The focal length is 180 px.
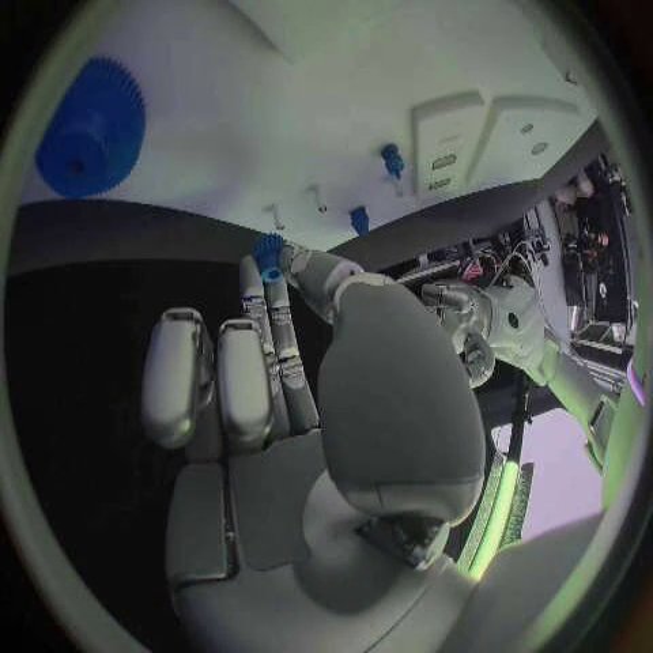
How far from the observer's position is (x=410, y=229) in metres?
0.29

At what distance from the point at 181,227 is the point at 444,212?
13.91 inches

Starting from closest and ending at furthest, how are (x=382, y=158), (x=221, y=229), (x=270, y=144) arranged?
(x=270, y=144)
(x=382, y=158)
(x=221, y=229)

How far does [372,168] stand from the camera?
129mm

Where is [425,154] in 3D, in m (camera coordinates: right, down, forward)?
(0.082, -0.111, 0.108)

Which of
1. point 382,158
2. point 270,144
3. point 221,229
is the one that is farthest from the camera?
point 221,229

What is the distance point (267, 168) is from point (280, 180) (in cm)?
1.7

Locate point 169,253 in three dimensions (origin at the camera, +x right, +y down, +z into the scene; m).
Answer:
(-0.166, -0.064, 0.154)

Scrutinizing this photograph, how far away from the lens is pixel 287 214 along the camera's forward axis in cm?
16.9

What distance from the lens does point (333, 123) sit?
0.08 metres

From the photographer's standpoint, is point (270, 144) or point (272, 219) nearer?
point (270, 144)

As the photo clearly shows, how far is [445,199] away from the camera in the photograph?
0.629 ft

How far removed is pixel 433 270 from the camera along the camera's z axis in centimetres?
129.1

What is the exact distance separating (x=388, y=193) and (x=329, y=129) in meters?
0.11

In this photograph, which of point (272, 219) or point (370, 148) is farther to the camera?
point (272, 219)

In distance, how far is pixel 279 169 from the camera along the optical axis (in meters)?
0.11

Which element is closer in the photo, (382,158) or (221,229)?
(382,158)

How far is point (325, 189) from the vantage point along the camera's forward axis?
0.15 m

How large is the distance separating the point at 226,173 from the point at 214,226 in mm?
71

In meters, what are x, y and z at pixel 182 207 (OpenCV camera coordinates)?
(-0.104, -0.072, 0.104)

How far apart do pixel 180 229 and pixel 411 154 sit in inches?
8.24

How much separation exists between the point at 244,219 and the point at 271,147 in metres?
0.08

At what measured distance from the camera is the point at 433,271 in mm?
1292
